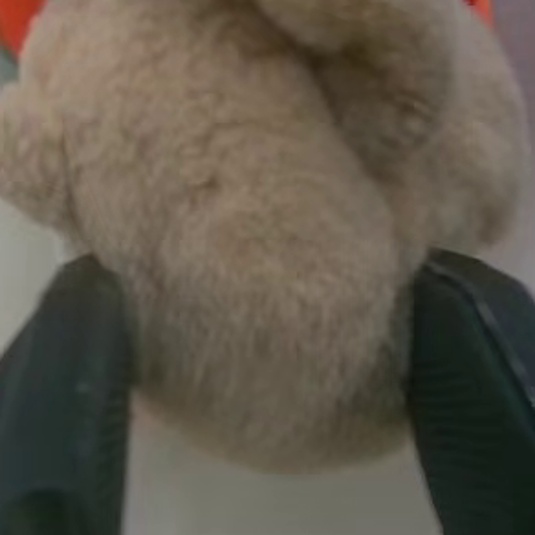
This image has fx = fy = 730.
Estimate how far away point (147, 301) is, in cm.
8.6
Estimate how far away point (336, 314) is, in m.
0.081
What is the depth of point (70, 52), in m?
0.094
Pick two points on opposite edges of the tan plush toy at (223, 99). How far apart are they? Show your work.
Physical size ≈ 7.0 cm
Opposite edges: (48, 5), (488, 241)
Size in pixels = √((488 − 48)² + (241 − 5)²) = 499 px
